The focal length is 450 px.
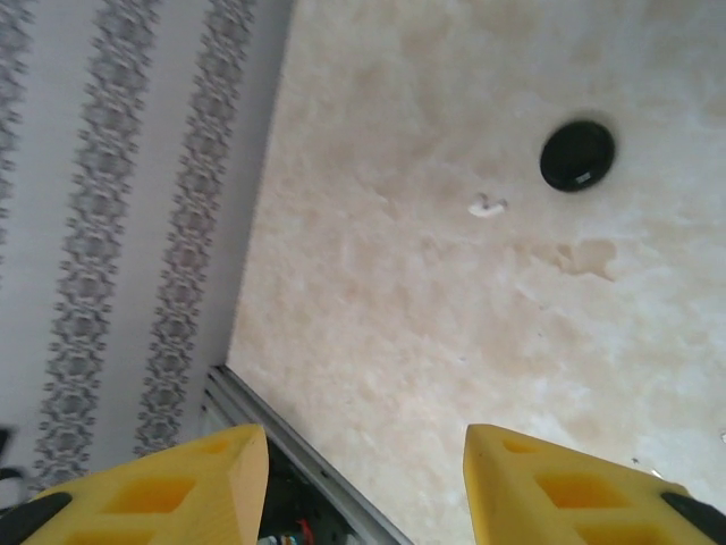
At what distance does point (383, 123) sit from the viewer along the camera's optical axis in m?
0.481

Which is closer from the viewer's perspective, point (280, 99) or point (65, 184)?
point (65, 184)

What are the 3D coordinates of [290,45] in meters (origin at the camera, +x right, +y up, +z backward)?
(-0.108, 0.344, -0.660)

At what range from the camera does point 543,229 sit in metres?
0.330

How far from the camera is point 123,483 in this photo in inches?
2.66

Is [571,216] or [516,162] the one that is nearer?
[571,216]

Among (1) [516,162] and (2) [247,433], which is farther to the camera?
(1) [516,162]

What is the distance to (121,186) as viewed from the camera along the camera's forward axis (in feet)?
2.085

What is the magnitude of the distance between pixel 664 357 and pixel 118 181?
66.9 cm

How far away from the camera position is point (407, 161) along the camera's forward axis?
448mm

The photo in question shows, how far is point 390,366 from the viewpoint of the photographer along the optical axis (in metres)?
0.440

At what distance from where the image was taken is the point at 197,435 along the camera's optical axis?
2.587 feet

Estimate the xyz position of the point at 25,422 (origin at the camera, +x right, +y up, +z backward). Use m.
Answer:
(-0.477, -0.206, -0.624)

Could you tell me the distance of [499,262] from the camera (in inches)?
14.03

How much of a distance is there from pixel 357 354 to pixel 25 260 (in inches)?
18.32

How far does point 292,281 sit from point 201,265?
8.65 inches

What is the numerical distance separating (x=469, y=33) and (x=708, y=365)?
1.068 ft

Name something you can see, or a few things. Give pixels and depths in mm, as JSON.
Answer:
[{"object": "earbud", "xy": [488, 207], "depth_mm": 370}]
